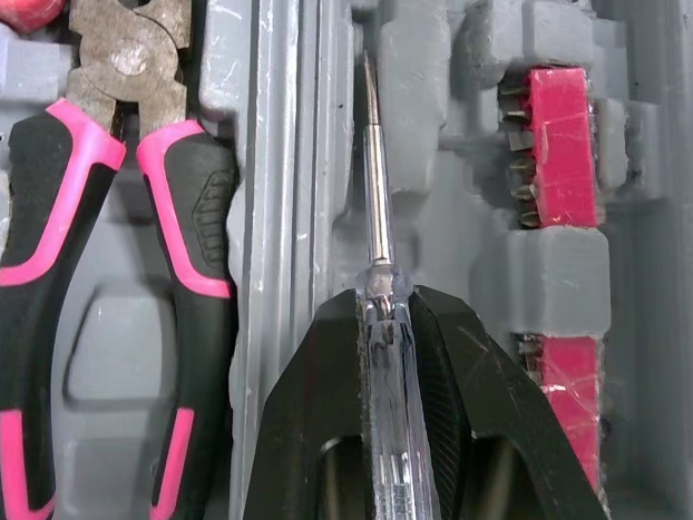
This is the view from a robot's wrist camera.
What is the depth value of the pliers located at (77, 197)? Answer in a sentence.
The pliers located at (77, 197) sits 3.8 in from the camera.

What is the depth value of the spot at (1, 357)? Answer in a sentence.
The spot at (1, 357) sits 3.7 in from the camera.

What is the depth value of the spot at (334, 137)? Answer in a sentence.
The spot at (334, 137) sits 4.4 in from the camera.

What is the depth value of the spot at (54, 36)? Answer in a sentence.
The spot at (54, 36) sits 4.4 in from the camera.

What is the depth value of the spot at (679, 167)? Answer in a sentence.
The spot at (679, 167) sits 5.0 in from the camera.

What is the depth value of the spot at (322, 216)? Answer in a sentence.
The spot at (322, 216) sits 4.2 in from the camera.

